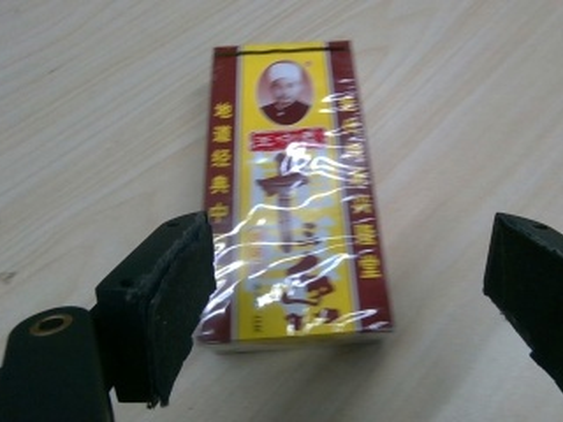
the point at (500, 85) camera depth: 17.5cm
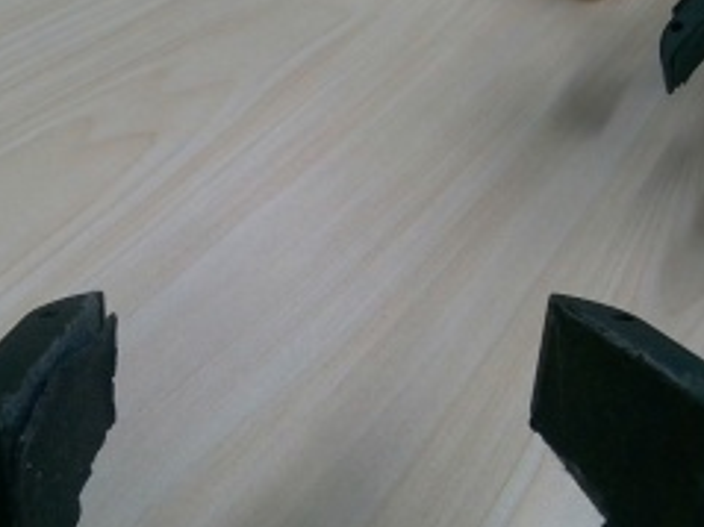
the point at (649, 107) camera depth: 28.1cm
